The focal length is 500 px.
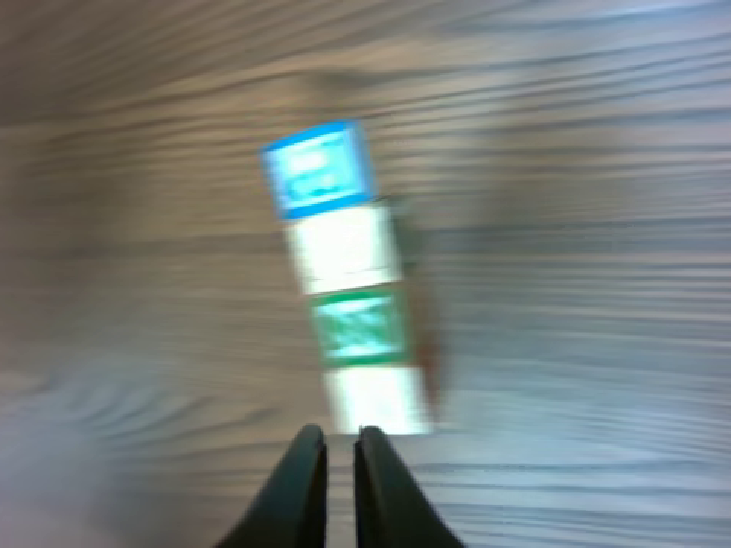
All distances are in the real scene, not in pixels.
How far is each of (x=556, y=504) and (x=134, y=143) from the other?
256 millimetres

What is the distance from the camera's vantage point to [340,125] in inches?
6.69

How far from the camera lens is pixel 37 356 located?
0.317m

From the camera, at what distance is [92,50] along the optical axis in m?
0.235

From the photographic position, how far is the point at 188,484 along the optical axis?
29.4 centimetres

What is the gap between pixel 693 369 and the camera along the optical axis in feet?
0.585

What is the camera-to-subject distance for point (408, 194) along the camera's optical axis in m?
0.198

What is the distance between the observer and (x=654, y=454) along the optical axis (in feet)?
0.626

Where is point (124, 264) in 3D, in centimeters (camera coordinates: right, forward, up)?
(-13.3, 26.5, 0.5)

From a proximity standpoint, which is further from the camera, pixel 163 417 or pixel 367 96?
pixel 163 417

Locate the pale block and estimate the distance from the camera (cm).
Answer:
[379,399], 19.3 cm

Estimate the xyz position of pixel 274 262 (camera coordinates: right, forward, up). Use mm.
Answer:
(-42, 229, 5)

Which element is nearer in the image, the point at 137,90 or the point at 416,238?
the point at 416,238

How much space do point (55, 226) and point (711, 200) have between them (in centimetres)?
31.3

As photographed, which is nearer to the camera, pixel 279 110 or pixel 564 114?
pixel 564 114

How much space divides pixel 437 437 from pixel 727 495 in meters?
0.106

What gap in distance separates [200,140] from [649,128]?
0.181 m

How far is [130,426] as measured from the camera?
300 mm
